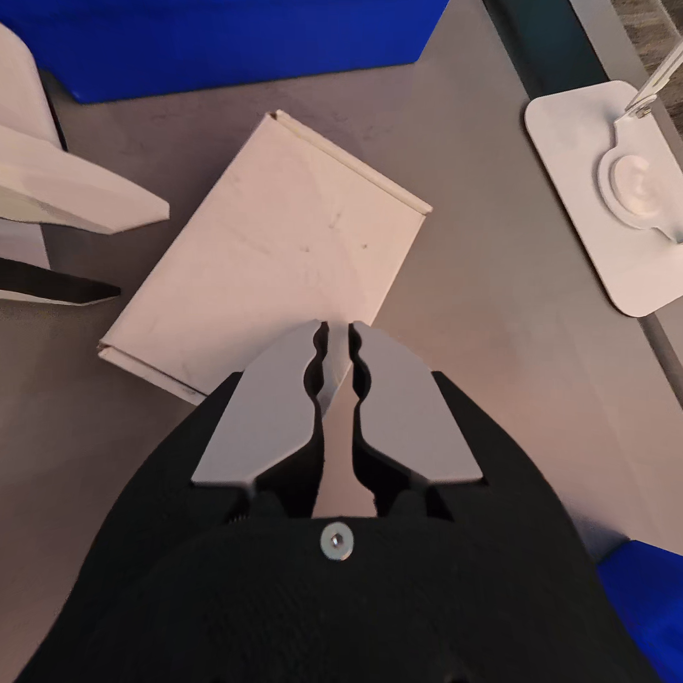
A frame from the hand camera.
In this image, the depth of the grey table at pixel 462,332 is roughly 22.4cm.
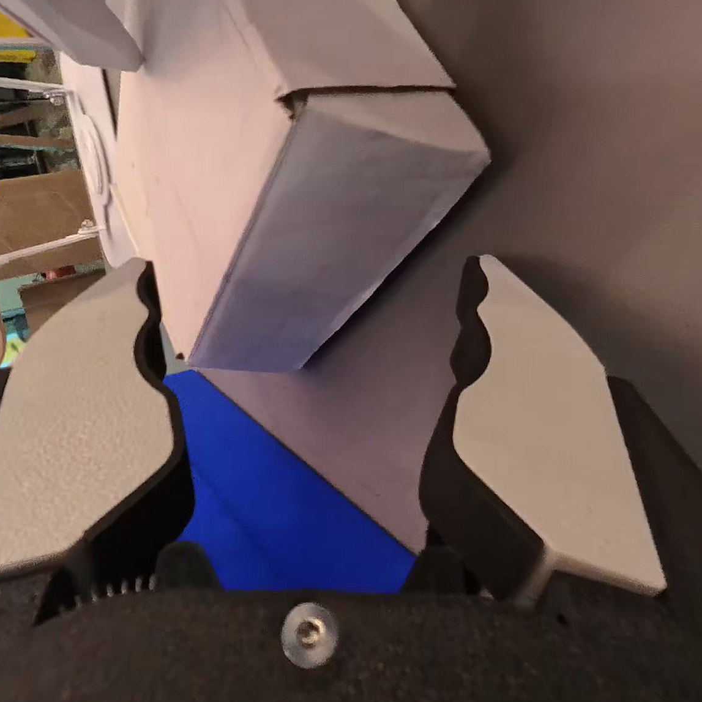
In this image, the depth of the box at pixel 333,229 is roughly 13.2cm.
